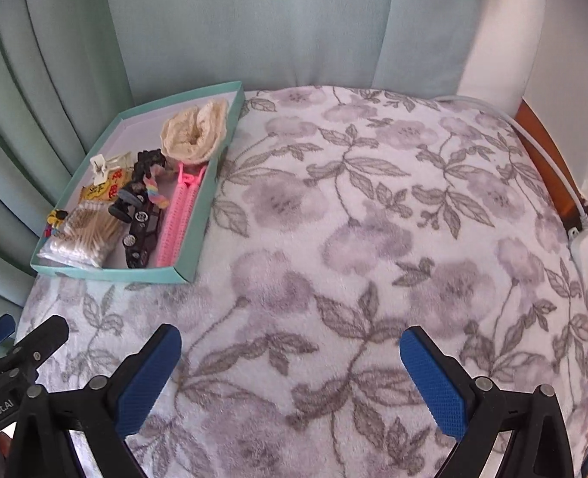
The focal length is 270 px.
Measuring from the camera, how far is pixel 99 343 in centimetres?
17.1

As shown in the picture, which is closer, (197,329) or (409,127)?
(197,329)

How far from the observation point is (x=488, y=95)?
0.943ft

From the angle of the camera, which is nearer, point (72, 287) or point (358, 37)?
point (72, 287)

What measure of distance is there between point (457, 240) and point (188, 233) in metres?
0.215

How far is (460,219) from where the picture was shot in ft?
0.663

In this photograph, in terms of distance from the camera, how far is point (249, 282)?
7.55 inches

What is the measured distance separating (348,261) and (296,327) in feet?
0.203

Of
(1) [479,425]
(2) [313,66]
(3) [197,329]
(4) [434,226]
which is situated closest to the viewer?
(1) [479,425]

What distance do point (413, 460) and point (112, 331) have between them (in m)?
0.248

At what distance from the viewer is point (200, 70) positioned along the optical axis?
319 millimetres

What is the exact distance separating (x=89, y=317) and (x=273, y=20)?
0.396m

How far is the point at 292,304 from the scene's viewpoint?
0.179 m

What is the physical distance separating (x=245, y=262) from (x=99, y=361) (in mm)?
159

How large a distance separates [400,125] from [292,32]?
184mm

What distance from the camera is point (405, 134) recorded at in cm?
27.1

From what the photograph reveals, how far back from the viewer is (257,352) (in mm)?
163

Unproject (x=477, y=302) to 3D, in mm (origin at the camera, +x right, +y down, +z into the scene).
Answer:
(139, 47, 161)

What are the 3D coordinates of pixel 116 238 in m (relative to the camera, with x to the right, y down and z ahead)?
(-0.176, -0.002, 0.221)

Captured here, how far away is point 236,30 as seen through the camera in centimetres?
26.6

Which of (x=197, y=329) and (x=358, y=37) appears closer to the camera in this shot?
(x=197, y=329)

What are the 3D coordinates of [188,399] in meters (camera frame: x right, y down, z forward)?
(-0.072, 0.109, 0.146)

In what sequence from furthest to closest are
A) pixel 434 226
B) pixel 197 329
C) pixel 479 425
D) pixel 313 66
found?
pixel 313 66 → pixel 434 226 → pixel 197 329 → pixel 479 425
